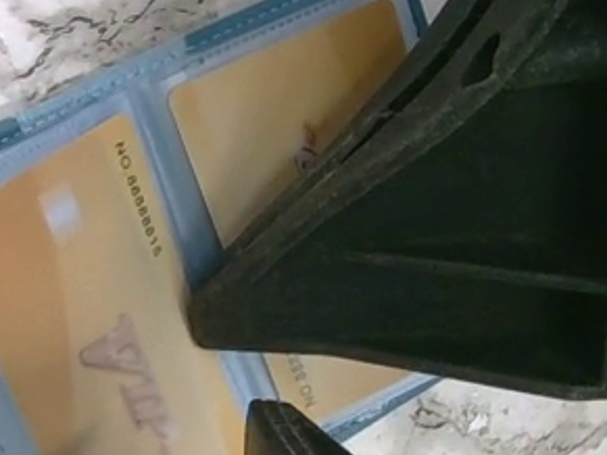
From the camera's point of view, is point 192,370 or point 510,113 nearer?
point 510,113

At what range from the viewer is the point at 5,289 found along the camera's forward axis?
0.161 metres

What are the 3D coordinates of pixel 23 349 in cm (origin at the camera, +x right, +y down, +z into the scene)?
(-5.3, 2.3, 16.4)

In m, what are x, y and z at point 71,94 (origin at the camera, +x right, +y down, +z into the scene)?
(-0.046, -0.026, 0.176)

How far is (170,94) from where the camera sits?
0.186 m

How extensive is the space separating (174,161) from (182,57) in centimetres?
2.2

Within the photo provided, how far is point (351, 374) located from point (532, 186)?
0.251ft

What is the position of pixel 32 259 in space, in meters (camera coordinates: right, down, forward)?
(-0.051, 0.006, 0.164)

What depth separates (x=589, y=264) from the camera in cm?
16.2

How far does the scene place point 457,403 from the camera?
0.254m

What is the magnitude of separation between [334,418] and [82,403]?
0.070 metres

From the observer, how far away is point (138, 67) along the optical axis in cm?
18.5

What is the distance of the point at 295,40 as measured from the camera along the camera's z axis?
0.201 metres

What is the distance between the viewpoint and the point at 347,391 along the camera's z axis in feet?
0.723

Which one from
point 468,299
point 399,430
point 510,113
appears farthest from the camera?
point 399,430

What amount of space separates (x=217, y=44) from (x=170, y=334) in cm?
6.1

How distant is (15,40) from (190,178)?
0.148ft

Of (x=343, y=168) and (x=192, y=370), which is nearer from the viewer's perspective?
(x=343, y=168)

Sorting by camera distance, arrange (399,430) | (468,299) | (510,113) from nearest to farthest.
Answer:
(510,113) < (468,299) < (399,430)

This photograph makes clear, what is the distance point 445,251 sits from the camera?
6.62 inches

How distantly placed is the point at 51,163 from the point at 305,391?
83 millimetres

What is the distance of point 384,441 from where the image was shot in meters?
0.239

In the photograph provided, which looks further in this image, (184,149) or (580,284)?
(184,149)
